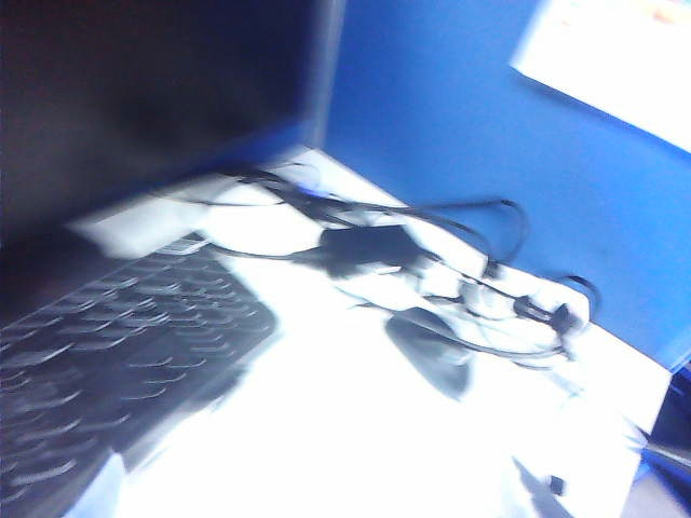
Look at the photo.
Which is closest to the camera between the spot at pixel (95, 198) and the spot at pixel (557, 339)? the spot at pixel (95, 198)
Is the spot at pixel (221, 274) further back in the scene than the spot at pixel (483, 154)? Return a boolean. false
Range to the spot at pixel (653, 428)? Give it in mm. about 528 millimeters
